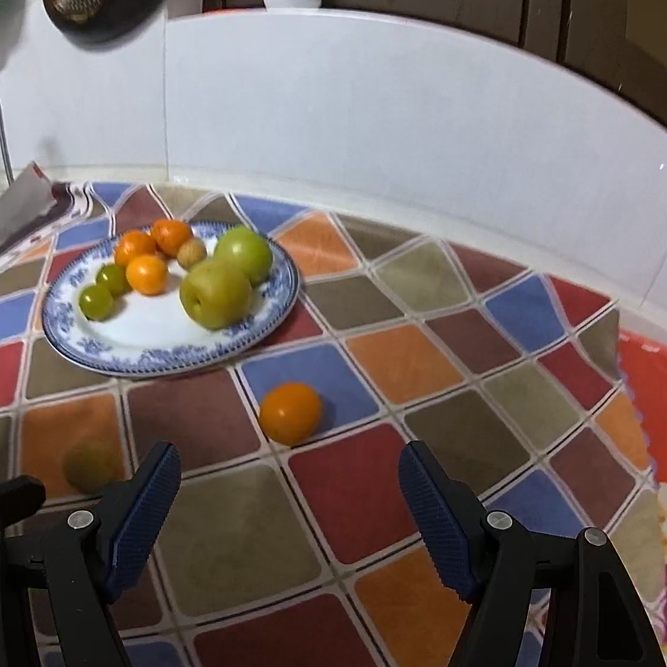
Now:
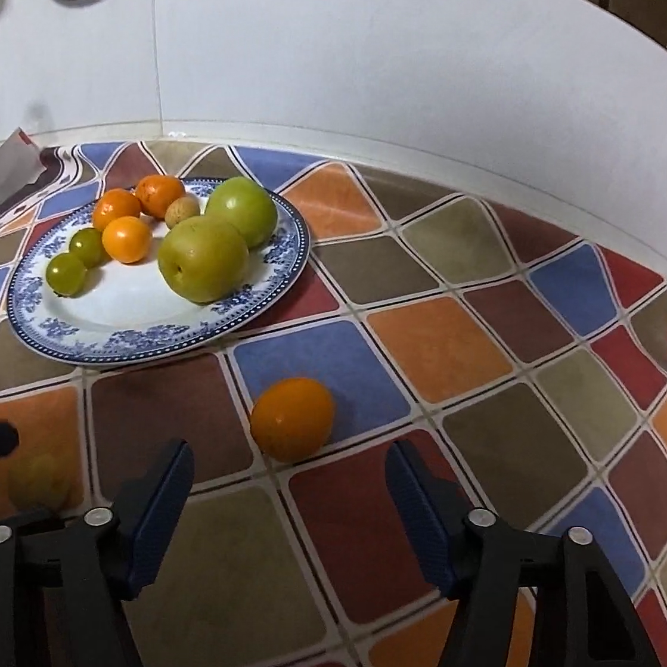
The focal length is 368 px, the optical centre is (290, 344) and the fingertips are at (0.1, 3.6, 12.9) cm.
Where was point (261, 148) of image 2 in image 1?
[257, 197]
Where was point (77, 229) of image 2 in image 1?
[99, 263]
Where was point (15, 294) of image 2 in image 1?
[49, 317]
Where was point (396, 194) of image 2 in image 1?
[370, 238]
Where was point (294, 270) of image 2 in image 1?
[287, 304]
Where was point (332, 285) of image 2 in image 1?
[317, 315]
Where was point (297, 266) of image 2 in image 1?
[289, 300]
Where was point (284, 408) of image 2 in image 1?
[285, 404]
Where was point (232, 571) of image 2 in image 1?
[246, 528]
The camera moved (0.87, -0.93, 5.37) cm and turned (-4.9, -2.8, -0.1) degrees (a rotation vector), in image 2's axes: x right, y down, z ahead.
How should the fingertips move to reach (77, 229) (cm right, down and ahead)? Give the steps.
Match in image 1: (99, 263)
Lens distortion: too large to triangulate
Depth by eye ≈ 25.9 cm
Right of the camera ≈ -17.8 cm
Down from the camera ≈ -9.6 cm
Offset = (right, down, depth) - fingertips = (-17.8, -9.6, 25.9) - (0.1, 3.6, 12.9) = (-17.9, -13.2, 13.0) cm
Between the fingers? no
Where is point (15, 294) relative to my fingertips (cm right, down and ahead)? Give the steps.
Match in image 1: (49, 317)
Lens distortion: too large to triangulate
Depth by eye ≈ 19.7 cm
Right of the camera ≈ -18.6 cm
Down from the camera ≈ -3.3 cm
Offset = (right, down, depth) - fingertips = (-18.6, -3.3, 19.7) - (0.1, 3.6, 12.9) = (-18.7, -6.9, 6.8) cm
Between the fingers? no
